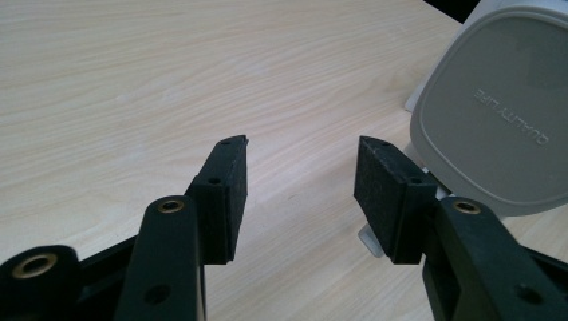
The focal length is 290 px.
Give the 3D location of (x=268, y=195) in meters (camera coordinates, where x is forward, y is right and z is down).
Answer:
(0.241, -0.013, 0.029)

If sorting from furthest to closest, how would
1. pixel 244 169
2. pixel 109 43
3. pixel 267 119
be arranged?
pixel 109 43 > pixel 267 119 > pixel 244 169

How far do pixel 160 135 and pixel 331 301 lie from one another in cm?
19.6

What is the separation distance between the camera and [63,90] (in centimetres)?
27.3

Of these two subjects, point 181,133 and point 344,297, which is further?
point 181,133

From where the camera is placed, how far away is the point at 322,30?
16.71 inches

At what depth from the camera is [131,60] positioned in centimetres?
31.3

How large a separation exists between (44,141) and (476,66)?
30.1 cm

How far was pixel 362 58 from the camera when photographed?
0.397 m

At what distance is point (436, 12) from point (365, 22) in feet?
0.585

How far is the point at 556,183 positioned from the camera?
4.53 inches

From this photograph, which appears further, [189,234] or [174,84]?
[174,84]

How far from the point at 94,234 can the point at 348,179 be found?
204 mm

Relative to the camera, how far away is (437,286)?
0.071 metres

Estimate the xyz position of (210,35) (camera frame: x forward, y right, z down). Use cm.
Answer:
(36.8, -9.3, -16.0)

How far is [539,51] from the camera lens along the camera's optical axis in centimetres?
10.4

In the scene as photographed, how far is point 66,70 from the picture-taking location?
28.8cm
